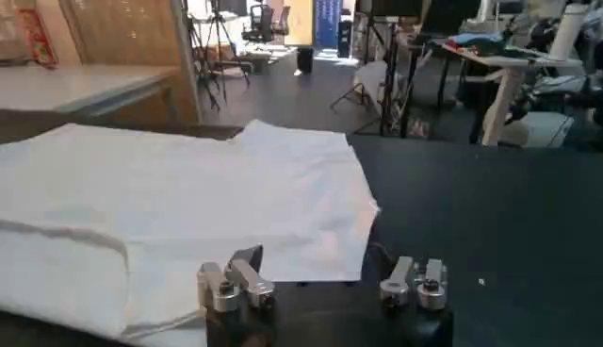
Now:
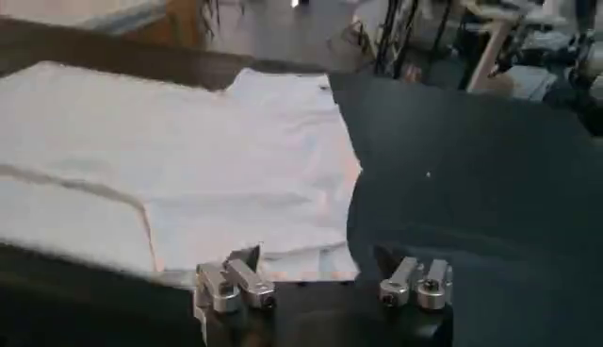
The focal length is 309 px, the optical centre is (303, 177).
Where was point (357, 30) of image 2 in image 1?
[359, 91]
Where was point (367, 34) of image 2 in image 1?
[369, 94]
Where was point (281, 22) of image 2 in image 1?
[285, 91]
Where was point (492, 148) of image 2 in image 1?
[563, 226]
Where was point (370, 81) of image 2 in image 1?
[377, 141]
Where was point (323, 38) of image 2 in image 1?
[327, 102]
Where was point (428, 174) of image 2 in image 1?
[480, 282]
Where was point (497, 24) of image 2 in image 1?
[505, 73]
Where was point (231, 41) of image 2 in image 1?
[238, 113]
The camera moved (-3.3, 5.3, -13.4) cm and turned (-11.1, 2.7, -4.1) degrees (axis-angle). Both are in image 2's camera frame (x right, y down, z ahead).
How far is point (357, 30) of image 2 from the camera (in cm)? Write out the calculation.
Match in image 1: (359, 91)
Lens distortion: small
Corrected for the turn = (359, 91) rotated by (11.1, -2.7, 4.1) degrees = (356, 27)
Parallax in y = 27 − 30 = -3 px, too small to triangulate
Depth by eye ≈ 363.5 cm
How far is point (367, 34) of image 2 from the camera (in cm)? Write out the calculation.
Match in image 1: (369, 94)
Lens distortion: small
Corrected for the turn = (369, 94) rotated by (11.1, -2.7, 4.1) degrees = (366, 32)
Parallax in y = 32 − 34 = -2 px, too small to triangulate
Depth by eye ≈ 330.7 cm
